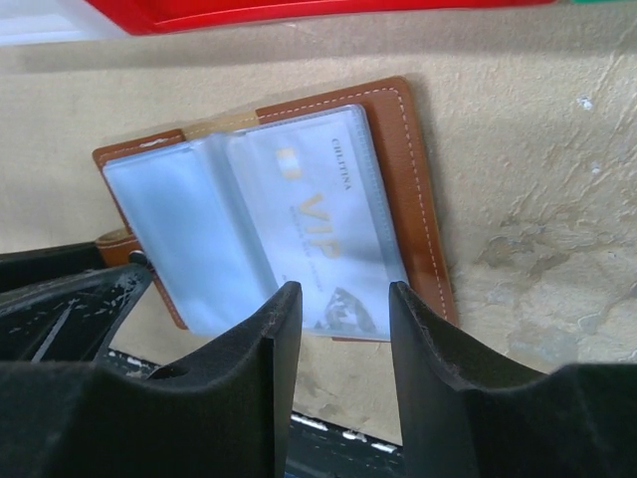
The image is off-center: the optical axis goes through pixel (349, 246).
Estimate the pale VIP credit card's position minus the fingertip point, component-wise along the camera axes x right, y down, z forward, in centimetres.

(-1.4, -4.6, 0.3)

